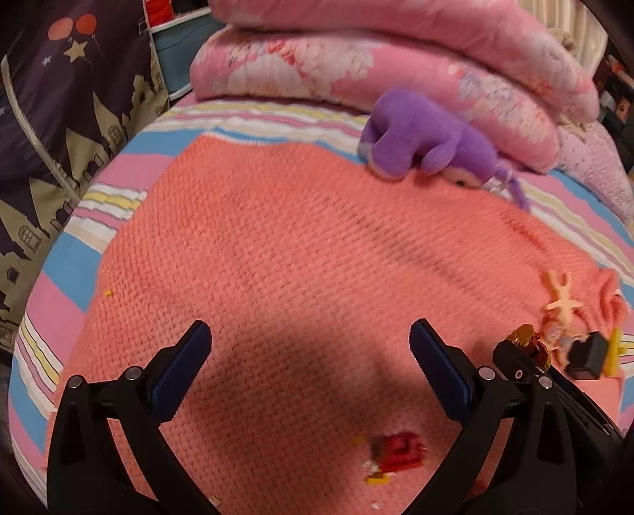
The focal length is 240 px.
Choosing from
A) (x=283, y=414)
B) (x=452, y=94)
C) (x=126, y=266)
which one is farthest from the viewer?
(x=452, y=94)

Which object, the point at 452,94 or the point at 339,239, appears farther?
the point at 452,94

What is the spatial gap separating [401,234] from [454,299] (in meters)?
0.08

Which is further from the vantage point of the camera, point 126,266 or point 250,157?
point 250,157

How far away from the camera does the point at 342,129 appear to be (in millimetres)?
310

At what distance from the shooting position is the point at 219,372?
16.4 cm

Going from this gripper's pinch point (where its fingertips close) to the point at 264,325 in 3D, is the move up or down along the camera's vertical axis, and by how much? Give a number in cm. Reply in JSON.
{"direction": "down", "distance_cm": 2.1}

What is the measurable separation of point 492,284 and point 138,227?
362 millimetres

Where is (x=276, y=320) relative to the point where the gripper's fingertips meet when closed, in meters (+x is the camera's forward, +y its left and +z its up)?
(0.059, 0.029, -0.018)

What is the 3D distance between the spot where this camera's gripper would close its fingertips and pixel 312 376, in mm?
70

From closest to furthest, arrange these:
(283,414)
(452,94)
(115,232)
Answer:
1. (283,414)
2. (115,232)
3. (452,94)

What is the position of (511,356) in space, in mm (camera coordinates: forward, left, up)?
(105, -123, -63)

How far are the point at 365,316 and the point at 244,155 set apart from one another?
0.22m

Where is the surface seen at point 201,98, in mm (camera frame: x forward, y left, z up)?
(387, 228, 318)

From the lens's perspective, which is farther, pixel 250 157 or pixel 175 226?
pixel 250 157

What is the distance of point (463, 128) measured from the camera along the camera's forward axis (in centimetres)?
20.9

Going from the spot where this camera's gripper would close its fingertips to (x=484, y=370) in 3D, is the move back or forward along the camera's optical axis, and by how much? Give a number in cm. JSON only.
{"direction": "back", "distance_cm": 6.6}

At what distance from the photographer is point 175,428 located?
0.432 ft

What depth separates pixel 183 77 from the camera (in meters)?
0.81

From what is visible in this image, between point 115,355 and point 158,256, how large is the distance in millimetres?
103

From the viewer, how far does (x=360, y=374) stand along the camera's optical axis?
0.553ft

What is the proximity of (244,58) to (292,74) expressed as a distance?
0.295 feet

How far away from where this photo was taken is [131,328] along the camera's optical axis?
0.16m

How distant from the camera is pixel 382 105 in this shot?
21.4 cm

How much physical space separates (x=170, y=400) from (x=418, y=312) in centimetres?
18.8

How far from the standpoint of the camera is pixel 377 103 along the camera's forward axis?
22.1cm

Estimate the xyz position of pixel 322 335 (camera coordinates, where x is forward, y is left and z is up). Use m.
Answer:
(0.184, -0.007, -0.063)
